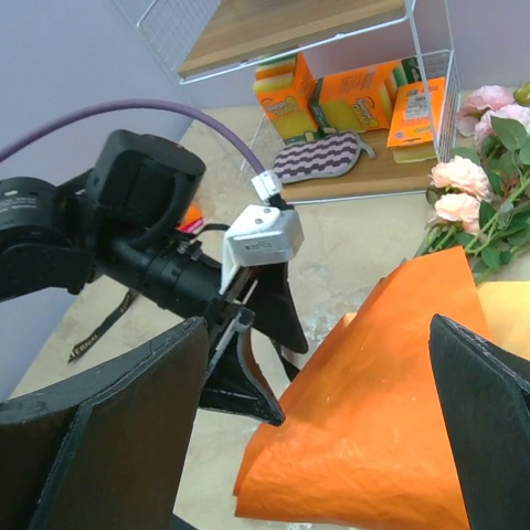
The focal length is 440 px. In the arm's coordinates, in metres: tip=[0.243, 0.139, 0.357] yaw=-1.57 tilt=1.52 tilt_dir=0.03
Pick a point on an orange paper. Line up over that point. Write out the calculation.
Orange paper: pixel (360, 455)
Spot straight below the gripper: (466, 490)
Error right in the image ~ -0.071 m
Error up in the image ~ 0.018 m
Image right, in the arm's axes = (cos(yaw), sin(yaw)) = (cos(-1.57), sin(-1.57)) = (0.001, -1.000)
Image up, in the arm's axes = (-sin(yaw), cos(yaw)) = (1.000, 0.001)
Move = error right * image right + error up * image up = -0.071 * (0.001, -1.000) + 0.018 * (1.000, 0.001) = (0.018, 0.071) m
Target = tip + move = (0.243, 0.139) + (0.018, 0.071) = (0.261, 0.210) m
Length of the move = sqrt(0.018**2 + 0.071**2) = 0.073 m
Lined up already (within 0.02 m)? 0.073 >= 0.02, so no
